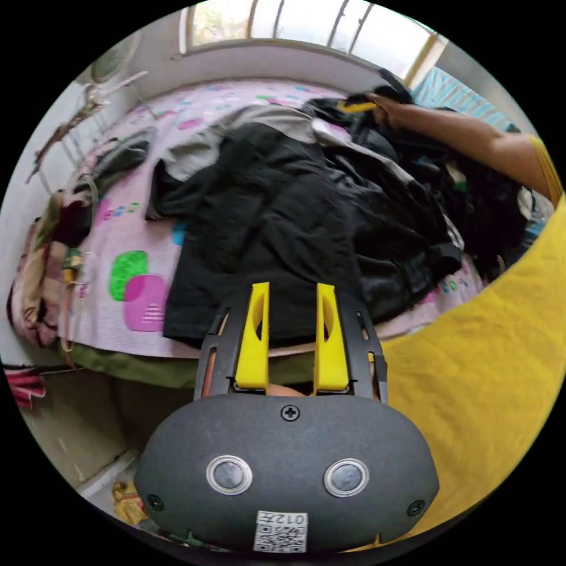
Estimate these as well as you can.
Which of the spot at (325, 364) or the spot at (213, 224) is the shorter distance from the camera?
The spot at (325, 364)

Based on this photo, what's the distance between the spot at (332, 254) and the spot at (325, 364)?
26.9 cm

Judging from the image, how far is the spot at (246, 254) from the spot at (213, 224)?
9.5 cm

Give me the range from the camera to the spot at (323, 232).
31.3 cm

